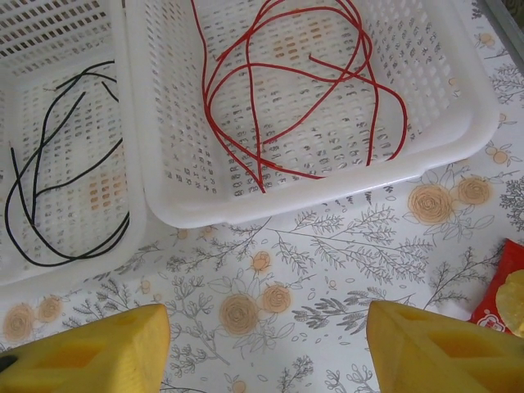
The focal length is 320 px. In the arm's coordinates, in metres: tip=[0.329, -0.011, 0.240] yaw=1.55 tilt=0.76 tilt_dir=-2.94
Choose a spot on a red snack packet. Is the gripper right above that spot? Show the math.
Red snack packet: pixel (506, 319)
Spot straight below the gripper: (315, 301)
Error right in the picture: about 0.151 m
Error up in the picture: about -0.016 m
Picture right, in the arm's axes = (cos(yaw), sin(yaw)) = (cos(1.55), sin(1.55)) = (0.021, 1.000)
Picture up, in the arm's axes = (-sin(yaw), cos(yaw)) = (-1.000, 0.021)
Move = error right * picture right + error up * picture up = 0.151 * (0.021, 1.000) + (-0.016) * (-1.000, 0.021) = (0.019, 0.151) m
Goal = tip + move = (0.329, -0.011) + (0.019, 0.151) = (0.348, 0.140) m
Distance to move = sqrt(0.019^2 + 0.151^2) = 0.152 m
Lined up (within 0.02 m)? 0.152 >= 0.02, so no
